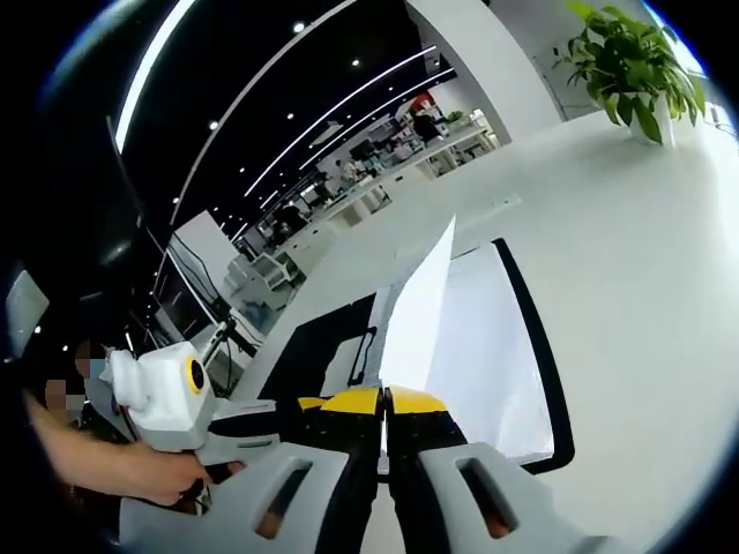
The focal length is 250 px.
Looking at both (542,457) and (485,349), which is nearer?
(542,457)

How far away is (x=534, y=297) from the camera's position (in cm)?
22.0

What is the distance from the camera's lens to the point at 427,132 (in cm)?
381.9

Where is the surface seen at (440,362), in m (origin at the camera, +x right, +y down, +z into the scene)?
(0.060, 0.079, 0.225)

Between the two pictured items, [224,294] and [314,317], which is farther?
[224,294]

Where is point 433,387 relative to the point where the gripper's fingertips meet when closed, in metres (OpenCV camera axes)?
(0.046, 0.035, 0.082)

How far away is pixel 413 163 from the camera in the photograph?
2.143 metres

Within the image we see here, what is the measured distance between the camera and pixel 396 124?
14.156ft

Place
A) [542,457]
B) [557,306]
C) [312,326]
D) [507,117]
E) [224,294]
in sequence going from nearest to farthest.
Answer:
[542,457] < [557,306] < [312,326] < [507,117] < [224,294]

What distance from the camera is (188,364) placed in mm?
126

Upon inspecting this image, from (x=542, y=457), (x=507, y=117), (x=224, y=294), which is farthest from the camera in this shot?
(x=224, y=294)

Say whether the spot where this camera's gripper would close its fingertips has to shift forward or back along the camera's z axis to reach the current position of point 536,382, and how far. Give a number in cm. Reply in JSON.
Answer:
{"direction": "forward", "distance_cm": 2.0}

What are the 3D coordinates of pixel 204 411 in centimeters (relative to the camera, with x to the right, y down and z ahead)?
(-13.0, 9.6, 12.7)

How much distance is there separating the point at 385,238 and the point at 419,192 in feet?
1.156

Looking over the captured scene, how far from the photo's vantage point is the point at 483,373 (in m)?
0.185

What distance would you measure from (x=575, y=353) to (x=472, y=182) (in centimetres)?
61.8

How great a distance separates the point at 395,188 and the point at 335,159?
413.7 centimetres

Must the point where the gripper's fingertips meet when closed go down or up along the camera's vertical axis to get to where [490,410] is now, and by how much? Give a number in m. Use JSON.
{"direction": "down", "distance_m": 0.035}

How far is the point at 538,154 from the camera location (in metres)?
0.522

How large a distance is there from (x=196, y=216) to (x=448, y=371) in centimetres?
528.2

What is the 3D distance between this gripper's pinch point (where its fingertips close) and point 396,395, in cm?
2.9

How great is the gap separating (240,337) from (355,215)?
112.42 inches

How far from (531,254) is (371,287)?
308mm

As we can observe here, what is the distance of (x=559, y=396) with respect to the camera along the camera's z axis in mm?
130

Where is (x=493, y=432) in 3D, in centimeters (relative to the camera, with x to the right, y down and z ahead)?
(8.2, 10.7, 13.7)

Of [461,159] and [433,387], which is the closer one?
[433,387]

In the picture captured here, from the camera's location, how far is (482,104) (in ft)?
6.766
